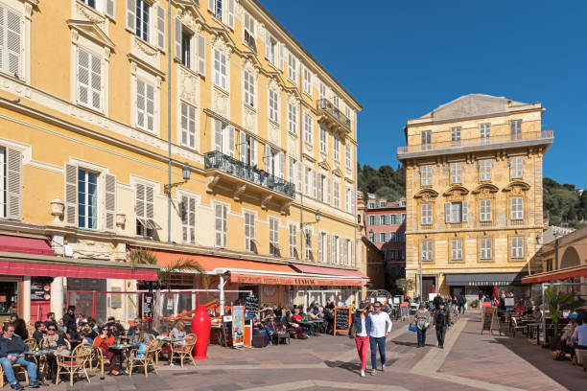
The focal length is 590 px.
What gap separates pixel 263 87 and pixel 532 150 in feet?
96.1

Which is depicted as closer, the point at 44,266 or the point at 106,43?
the point at 44,266

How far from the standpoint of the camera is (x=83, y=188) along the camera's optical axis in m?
17.4

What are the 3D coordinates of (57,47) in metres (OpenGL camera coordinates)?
(-6.59, 4.13, -16.44)

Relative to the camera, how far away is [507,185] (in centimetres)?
4872

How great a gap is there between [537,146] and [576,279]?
18346 mm

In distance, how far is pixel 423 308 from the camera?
18.8m

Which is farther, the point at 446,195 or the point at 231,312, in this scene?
the point at 446,195

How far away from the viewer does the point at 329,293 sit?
35.2 m

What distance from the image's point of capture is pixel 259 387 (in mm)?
11164

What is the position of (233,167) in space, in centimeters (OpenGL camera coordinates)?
(-250, 118, -2461)

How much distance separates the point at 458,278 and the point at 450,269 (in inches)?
39.4

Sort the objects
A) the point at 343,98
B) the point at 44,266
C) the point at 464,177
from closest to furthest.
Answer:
the point at 44,266
the point at 343,98
the point at 464,177

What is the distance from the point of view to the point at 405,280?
2005 inches

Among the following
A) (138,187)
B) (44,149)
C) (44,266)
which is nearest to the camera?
(44,266)

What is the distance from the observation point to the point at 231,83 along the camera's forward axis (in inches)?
1001

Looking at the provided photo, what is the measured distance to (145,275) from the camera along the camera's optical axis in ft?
50.6

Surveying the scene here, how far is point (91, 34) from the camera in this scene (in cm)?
1772

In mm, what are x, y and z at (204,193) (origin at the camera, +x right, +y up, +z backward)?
(-3482, 94, -23141)

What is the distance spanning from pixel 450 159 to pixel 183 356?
135ft

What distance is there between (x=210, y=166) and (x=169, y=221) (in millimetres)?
3423

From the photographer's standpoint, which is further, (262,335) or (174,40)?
(174,40)

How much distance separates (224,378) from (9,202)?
7176 millimetres
